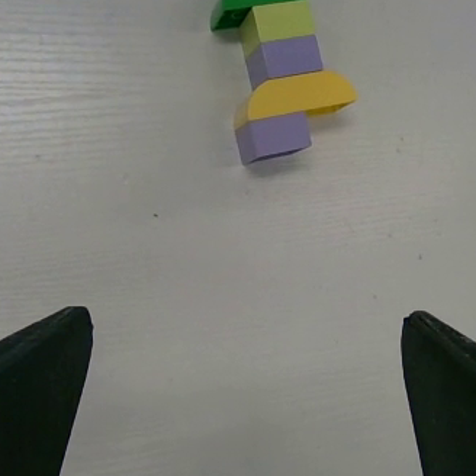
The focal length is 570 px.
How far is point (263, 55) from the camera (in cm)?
29.2
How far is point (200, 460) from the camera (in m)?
0.317
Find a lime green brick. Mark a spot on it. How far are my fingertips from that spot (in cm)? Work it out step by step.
Where the fingertips would meet: at (241, 321), depth ≈ 14.9 cm
Lime green brick: at (273, 22), depth ≈ 29.1 cm
Forward = object depth − fingertip depth = 29.1 − 14.9 = 14.2 cm
Right of the fingertips ≈ 1.1 cm
Down from the fingertips ≈ -13.8 cm
Straight-line distance = √(forward² + right² + down²) = √(14.2² + 1.1² + (-13.8)²) = 19.8 cm
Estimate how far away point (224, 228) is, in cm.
31.8
